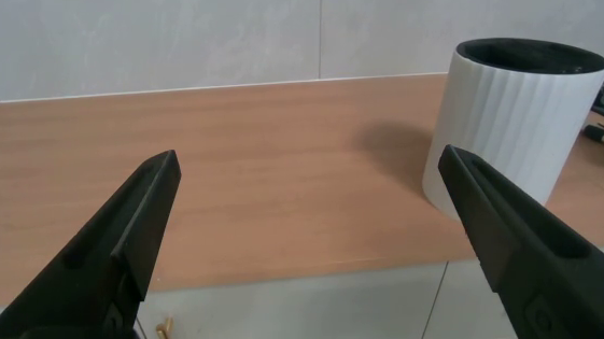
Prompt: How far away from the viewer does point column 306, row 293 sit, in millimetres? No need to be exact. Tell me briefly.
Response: In camera coordinates, point column 306, row 293 has a depth of 406 millimetres.

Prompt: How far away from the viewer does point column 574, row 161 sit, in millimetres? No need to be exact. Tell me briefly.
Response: In camera coordinates, point column 574, row 161 has a depth of 562 millimetres.

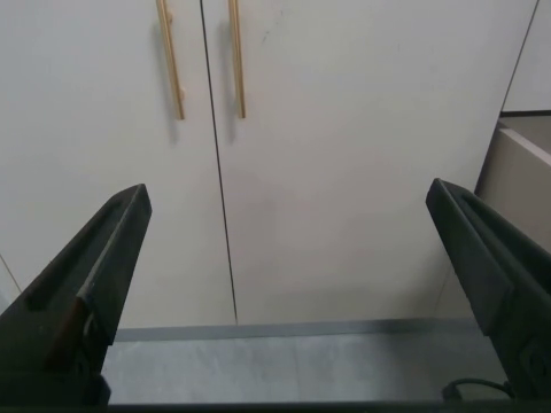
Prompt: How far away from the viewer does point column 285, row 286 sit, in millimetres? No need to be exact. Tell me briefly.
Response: In camera coordinates, point column 285, row 286 has a depth of 724 millimetres.

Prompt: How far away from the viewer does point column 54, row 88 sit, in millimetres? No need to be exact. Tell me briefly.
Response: In camera coordinates, point column 54, row 88 has a depth of 472 millimetres.

